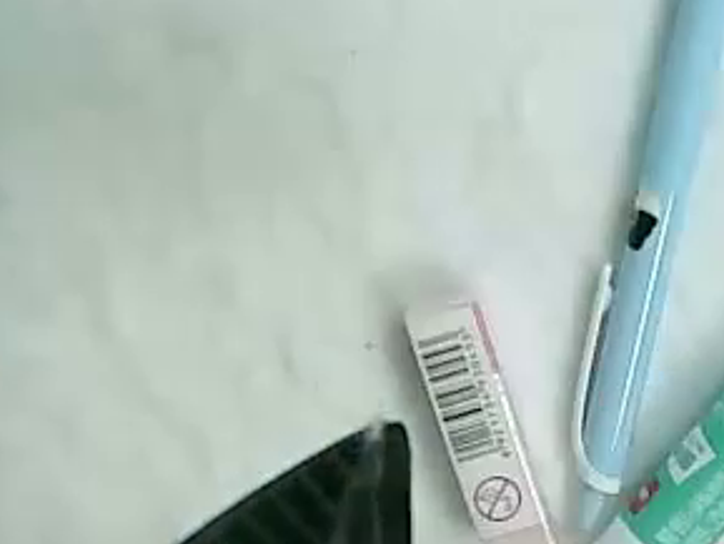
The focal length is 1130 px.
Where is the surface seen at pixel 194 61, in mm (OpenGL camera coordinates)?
(-36, 45, -250)

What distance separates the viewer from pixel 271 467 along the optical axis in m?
0.263

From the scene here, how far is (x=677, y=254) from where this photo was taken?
0.799 feet

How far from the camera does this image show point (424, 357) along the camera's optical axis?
24.9 cm

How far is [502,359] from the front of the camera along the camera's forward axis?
0.830 feet

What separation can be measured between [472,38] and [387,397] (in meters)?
0.081

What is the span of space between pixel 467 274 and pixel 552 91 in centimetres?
4.4

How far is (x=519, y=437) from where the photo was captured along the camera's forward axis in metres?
0.250

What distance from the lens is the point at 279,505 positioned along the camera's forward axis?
0.388 feet

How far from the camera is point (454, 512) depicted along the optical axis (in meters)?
0.260

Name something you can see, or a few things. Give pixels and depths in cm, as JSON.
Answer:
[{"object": "eraser", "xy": [477, 424], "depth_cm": 25.0}]

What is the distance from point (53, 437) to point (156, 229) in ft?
0.181

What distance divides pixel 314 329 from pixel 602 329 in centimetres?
6.4

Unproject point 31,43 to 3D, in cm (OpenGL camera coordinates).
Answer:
(-7.1, 4.9, -25.3)

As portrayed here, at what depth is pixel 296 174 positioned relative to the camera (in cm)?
25.1
